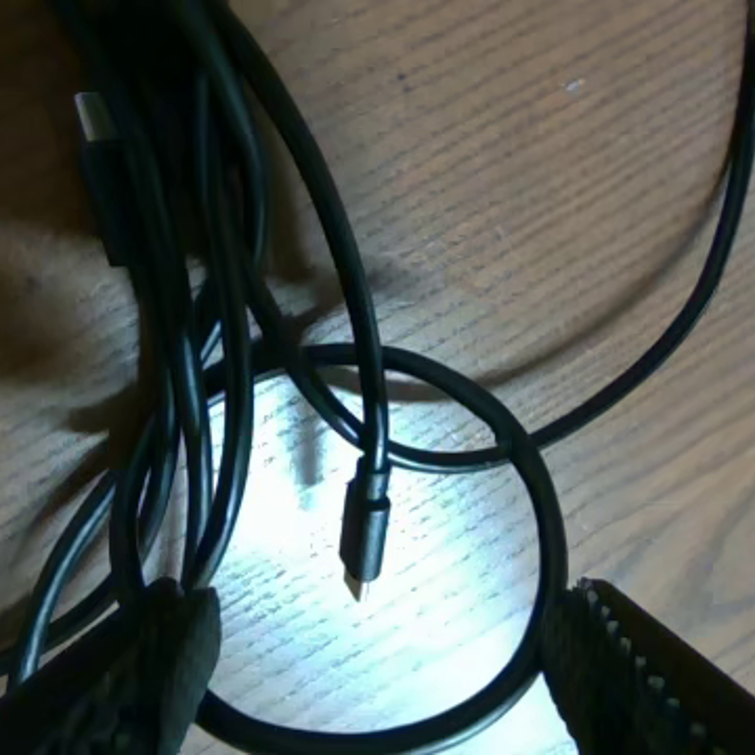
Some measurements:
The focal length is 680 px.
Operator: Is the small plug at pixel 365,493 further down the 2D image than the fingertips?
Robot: no
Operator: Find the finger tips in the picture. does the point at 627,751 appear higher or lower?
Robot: lower
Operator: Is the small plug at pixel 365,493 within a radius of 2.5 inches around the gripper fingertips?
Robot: yes
